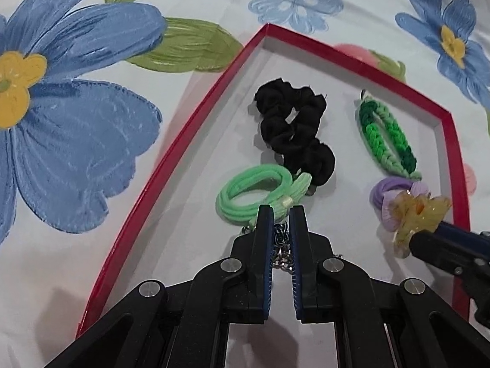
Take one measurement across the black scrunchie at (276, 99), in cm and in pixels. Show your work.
Real size ~ 4.0 cm
Opposite edges: (263, 139), (318, 128)
Size in pixels = sqrt((318 - 263)**2 + (139 - 128)**2) = 56 px
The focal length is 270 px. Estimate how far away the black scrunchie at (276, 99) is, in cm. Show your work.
Distance = focal length * real size / size in pixels = 270 * 4.0 / 56 = 19.3 cm
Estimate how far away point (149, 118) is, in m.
0.156
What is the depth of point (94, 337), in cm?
4.2
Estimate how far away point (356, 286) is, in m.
0.069
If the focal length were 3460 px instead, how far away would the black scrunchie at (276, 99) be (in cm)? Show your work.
Distance = focal length * real size / size in pixels = 3460 * 4.0 / 56 = 247.1 cm
